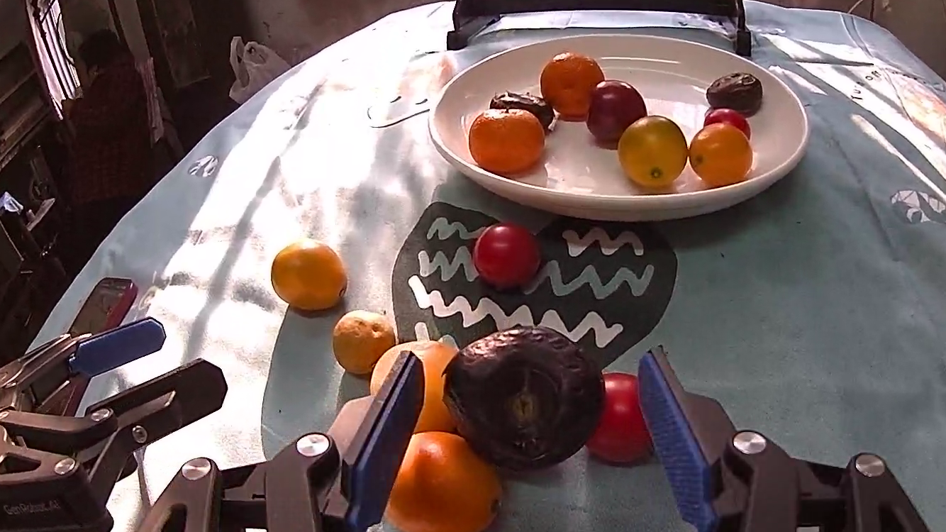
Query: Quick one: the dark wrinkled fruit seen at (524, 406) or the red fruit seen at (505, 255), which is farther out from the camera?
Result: red fruit
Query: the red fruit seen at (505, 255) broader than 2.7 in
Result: No.
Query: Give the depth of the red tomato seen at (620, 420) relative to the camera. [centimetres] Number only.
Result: 13.1
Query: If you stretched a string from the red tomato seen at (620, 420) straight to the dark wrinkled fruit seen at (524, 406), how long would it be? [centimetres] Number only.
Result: 3.4
